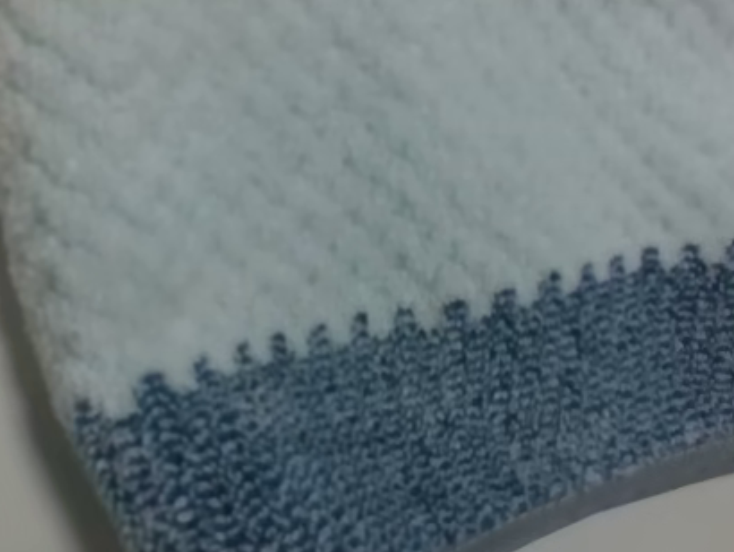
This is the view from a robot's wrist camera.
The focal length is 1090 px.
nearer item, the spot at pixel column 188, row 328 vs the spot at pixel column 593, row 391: the spot at pixel column 188, row 328
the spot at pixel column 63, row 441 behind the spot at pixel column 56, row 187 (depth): 2.4 cm
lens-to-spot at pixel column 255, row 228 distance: 16.4 cm
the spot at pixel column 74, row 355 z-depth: 15.2 cm
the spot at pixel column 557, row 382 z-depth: 19.0 cm
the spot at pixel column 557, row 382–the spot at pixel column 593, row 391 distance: 0.8 cm
